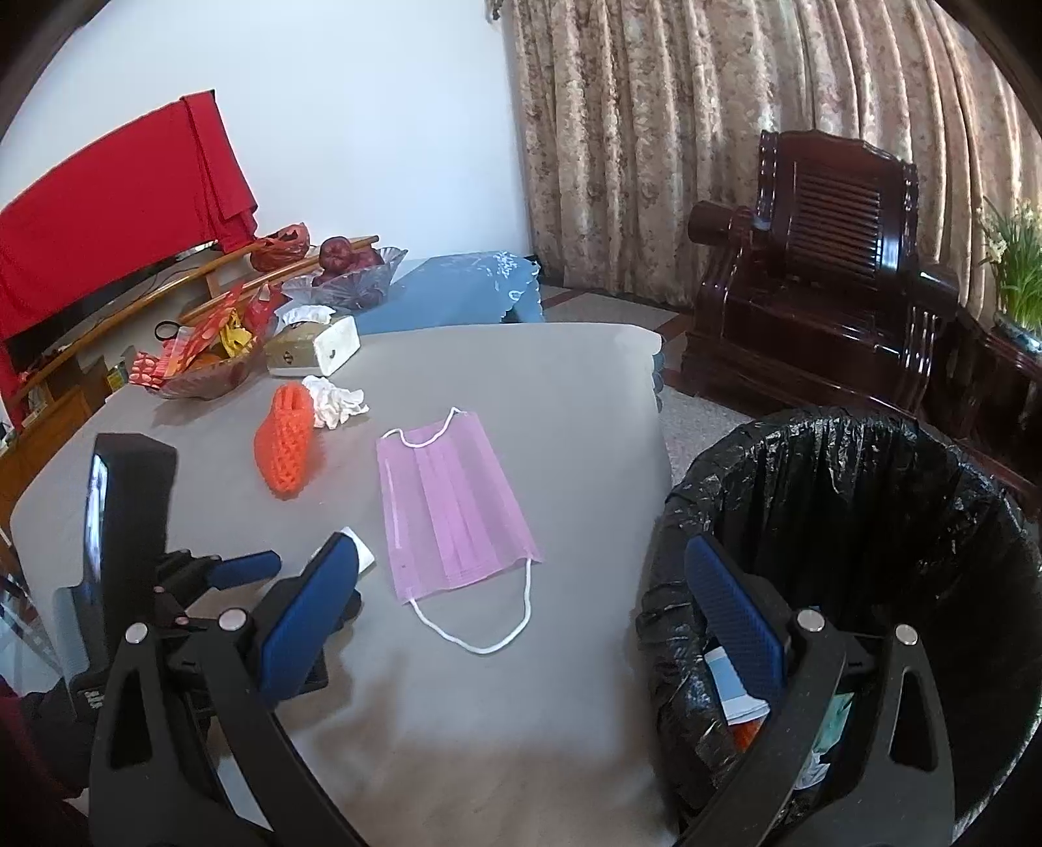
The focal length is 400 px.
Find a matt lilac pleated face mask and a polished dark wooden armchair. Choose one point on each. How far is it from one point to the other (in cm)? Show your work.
Matt lilac pleated face mask: at (454, 522), depth ~ 24.9 cm
Polished dark wooden armchair: at (815, 295), depth ~ 104.7 cm
Difference in the image plane ~ 116.7 cm
Depth difference = 104.7 - 24.9 = 79.8 cm
Straight-line distance = sqrt(difference in the image plane**2 + depth difference**2) = sqrt(116.7**2 + 79.8**2) = 141.4 cm
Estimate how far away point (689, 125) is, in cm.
135.6
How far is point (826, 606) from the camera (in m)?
0.28
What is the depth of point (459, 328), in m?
0.53
